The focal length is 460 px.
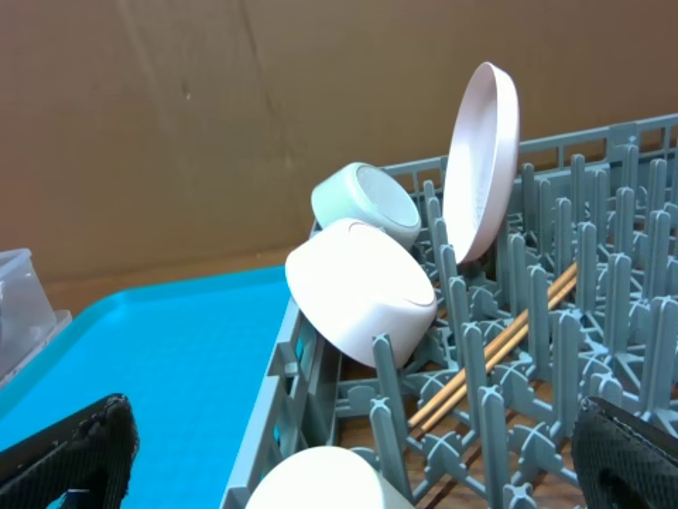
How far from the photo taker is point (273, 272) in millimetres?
568

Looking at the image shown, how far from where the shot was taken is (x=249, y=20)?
0.533 meters

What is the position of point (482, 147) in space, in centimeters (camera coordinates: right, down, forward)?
(14.2, -10.5, 44.8)

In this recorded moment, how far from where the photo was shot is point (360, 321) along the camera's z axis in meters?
0.290

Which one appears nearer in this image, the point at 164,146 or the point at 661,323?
the point at 661,323

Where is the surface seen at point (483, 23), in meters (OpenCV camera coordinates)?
(0.163, -0.260, 0.506)

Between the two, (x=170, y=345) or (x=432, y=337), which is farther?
(x=170, y=345)

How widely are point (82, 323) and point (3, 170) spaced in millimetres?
284

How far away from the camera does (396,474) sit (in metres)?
0.234

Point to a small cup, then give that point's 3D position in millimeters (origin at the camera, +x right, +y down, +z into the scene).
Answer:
(321,481), at (-6, 83, 168)

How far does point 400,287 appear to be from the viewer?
309 mm

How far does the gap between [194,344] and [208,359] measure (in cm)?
4.2

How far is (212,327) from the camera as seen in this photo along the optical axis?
502 mm

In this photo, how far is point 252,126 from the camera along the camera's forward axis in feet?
1.940

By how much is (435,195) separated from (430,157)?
7.3cm

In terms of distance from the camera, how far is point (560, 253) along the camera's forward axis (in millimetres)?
415

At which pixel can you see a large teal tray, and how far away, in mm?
(116, 368), 472 mm

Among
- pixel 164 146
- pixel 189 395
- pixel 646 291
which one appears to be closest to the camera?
pixel 646 291

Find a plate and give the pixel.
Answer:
(483, 163)

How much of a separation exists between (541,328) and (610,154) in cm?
30.2
